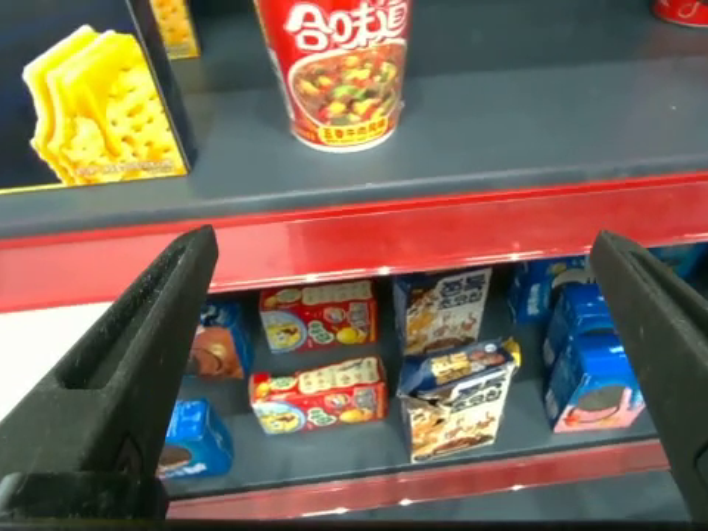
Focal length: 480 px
the cracker box located at (x=334, y=396) length: 149 millimetres.
